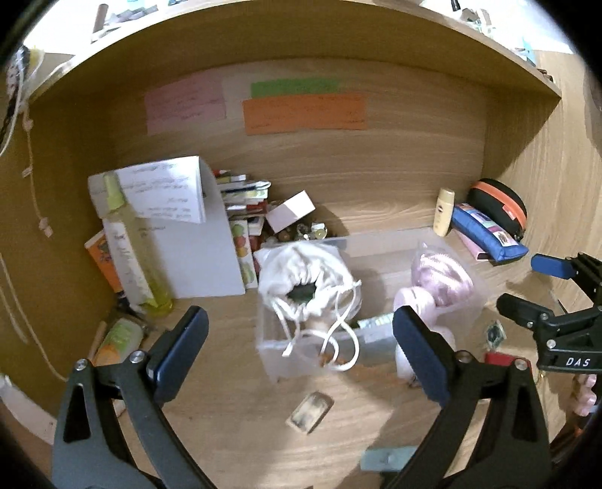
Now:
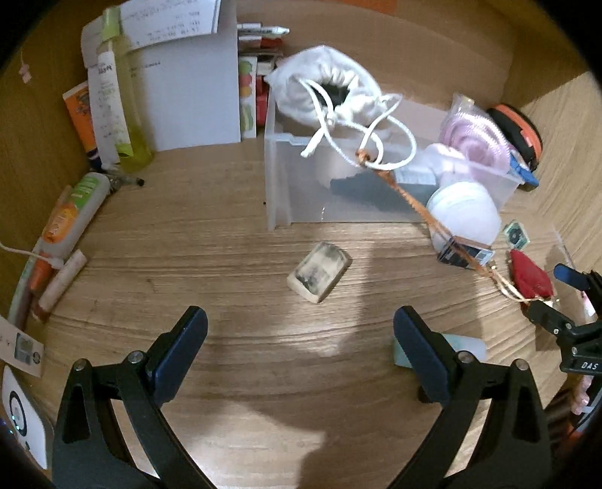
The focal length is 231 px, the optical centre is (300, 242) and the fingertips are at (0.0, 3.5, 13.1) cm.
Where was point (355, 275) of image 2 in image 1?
[336, 412]
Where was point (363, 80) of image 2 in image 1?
[328, 270]
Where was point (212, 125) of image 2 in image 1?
[218, 281]
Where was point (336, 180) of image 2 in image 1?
[313, 357]
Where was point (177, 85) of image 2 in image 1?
[183, 249]
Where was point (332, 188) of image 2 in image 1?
[312, 361]
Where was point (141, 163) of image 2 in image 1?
[164, 310]
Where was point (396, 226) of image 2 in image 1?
[371, 367]
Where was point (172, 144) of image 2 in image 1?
[188, 293]
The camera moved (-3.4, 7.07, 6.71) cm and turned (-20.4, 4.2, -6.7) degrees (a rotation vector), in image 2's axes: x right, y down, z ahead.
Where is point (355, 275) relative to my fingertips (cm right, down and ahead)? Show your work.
Same point in image 1: (336, 412)
Lens distortion: significant, but it mostly cancels in the depth
Without the rotation = (336, 412) rotated by (20.4, -4.2, 6.7) degrees = (302, 309)
Parallax in x = 302 - 355 = -53 px
Pixels from centre = 302 - 300 = 2 px
Depth = (focal length × move right - pixels from centre × move ahead) / parallax = (231 × (-3.4) - 2 × 6.71) / (-53) = (-785.4 - 13.42) / (-53) = -798.82 / (-53) = 15.1 cm
Right of the camera = (x - centre x) × depth / focal length = (355 - 300) × 15.1 / 231 = 3.6 cm
Down from the camera = (y - centre y) × depth / focal length = (275 - 242) × 15.1 / 231 = 2.2 cm
From the fingertips = (right, down, depth) - fingertips = (3.6, 2.2, 15.1) - (0.0, 3.5, 13.1) = (3.6, -1.3, 2.0) cm
If I closed now, would that point be between the fingertips? no
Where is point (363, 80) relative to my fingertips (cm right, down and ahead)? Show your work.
Same point in image 1: (328, 270)
Lens distortion: too large to triangulate
Depth by eye ≈ 13.7 cm
Right of the camera ≈ 4.7 cm
Down from the camera ≈ -12.1 cm
From the fingertips = (right, down, depth) - fingertips = (4.7, -12.1, 13.7) - (0.0, 3.5, 13.1) = (4.7, -15.6, 0.6) cm
If I closed now, would that point be between the fingertips? no
